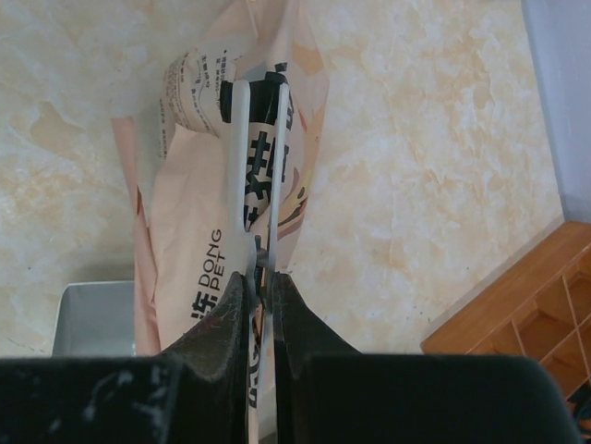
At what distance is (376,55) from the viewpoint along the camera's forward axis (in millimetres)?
365

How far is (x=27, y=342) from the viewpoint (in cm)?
28.5

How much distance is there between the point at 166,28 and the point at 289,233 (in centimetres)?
18.9

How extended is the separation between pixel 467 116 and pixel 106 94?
34.6 centimetres

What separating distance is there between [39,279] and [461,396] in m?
0.321

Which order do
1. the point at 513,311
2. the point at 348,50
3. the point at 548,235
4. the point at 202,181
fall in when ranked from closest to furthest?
the point at 202,181 → the point at 348,50 → the point at 513,311 → the point at 548,235

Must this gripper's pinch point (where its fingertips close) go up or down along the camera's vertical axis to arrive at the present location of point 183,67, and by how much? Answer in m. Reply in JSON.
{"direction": "up", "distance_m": 0.113}

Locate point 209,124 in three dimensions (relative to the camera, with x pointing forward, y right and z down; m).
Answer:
(0.215, -0.047, -0.053)

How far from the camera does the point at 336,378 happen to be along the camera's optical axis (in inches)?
1.28

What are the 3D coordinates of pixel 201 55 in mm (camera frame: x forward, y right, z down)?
(221, -53, -93)

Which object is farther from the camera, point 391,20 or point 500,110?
point 500,110

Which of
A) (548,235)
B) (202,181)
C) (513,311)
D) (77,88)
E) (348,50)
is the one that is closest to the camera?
(202,181)

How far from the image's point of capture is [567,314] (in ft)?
1.596

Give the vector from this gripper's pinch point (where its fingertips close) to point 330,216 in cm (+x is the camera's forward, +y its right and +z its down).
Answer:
(22.6, 4.2, -2.6)

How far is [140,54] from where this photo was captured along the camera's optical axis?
0.934ft

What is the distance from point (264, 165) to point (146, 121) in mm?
178

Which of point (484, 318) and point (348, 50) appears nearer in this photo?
point (348, 50)

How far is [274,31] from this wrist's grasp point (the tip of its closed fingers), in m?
0.104

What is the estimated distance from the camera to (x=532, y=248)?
50.2 cm

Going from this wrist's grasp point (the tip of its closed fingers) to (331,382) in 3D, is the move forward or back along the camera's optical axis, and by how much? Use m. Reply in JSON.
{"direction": "back", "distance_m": 0.116}

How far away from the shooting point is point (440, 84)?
1.314 ft

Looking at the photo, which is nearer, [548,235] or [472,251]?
[472,251]

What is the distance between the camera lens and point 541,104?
46.4 cm

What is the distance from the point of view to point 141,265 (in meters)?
0.216

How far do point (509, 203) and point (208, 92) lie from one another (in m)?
0.394

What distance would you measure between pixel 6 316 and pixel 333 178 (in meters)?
0.282

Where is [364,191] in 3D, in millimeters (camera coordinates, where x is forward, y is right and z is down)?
(385, 65, -30)
